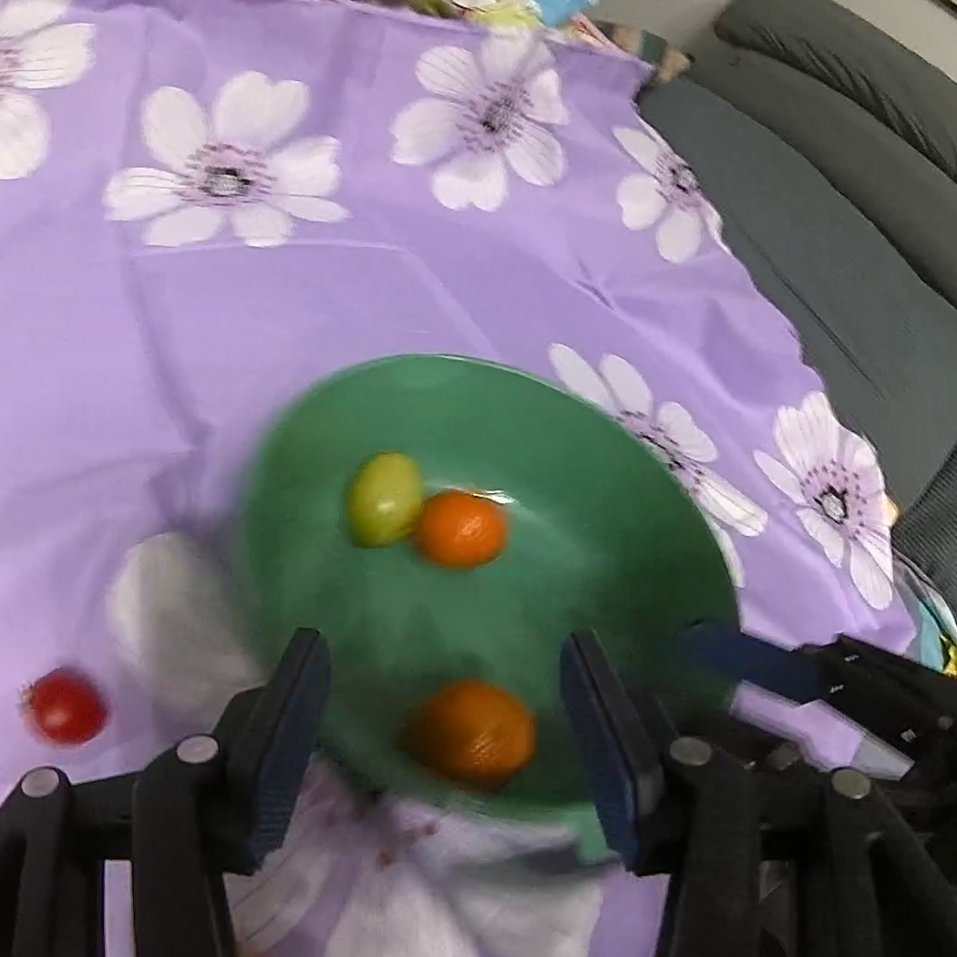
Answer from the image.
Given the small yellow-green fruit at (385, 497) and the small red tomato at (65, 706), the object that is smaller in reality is the small red tomato.
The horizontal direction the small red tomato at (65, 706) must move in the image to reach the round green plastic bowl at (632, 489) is right.
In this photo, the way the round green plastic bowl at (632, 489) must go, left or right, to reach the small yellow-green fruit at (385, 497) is left.
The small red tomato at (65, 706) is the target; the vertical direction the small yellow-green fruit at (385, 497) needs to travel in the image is down.
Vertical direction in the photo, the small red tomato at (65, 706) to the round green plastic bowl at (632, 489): up.
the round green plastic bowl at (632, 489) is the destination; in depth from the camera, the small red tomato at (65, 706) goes farther
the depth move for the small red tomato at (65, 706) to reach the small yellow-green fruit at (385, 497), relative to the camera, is farther
